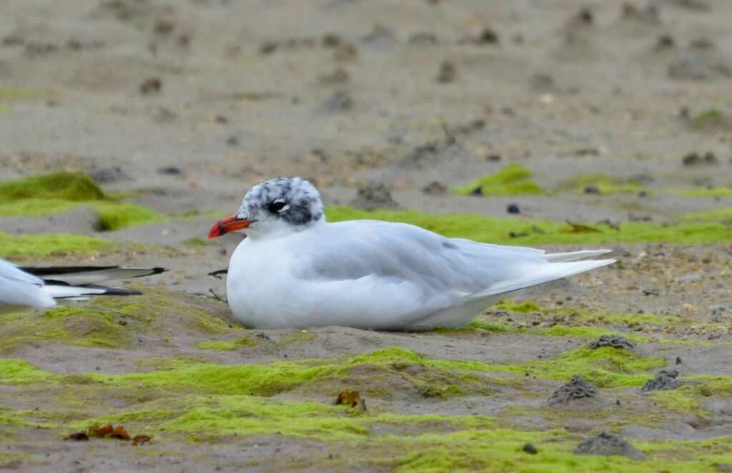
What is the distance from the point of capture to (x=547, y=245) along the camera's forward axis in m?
9.40

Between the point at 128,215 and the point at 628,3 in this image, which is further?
the point at 628,3

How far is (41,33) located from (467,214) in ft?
35.0

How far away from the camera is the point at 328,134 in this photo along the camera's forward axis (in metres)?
15.0

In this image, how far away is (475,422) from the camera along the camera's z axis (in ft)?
14.6

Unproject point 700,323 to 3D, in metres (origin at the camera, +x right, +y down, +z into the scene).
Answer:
(1.82, 0.47, 7.09)

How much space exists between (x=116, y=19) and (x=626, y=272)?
13.9 m

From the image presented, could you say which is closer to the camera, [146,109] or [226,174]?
[226,174]

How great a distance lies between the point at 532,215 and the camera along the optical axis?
36.2ft

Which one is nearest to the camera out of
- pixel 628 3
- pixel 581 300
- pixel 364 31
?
pixel 581 300

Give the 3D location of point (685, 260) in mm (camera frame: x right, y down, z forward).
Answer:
(2208, 168, 8992)

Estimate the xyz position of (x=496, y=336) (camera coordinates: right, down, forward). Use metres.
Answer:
(0.65, 0.50, 6.52)

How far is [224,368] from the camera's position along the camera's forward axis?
17.0ft

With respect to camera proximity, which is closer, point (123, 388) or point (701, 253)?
point (123, 388)

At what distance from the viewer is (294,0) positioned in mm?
24234

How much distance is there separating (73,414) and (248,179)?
799cm

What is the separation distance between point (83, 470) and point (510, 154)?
36.2 ft

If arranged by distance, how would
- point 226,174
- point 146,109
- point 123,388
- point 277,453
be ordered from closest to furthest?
point 277,453
point 123,388
point 226,174
point 146,109

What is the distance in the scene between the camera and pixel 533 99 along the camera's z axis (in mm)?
17766

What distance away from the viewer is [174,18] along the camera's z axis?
858 inches

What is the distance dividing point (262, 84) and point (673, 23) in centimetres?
905

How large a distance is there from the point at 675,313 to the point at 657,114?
9.96m

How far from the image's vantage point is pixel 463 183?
13023 mm
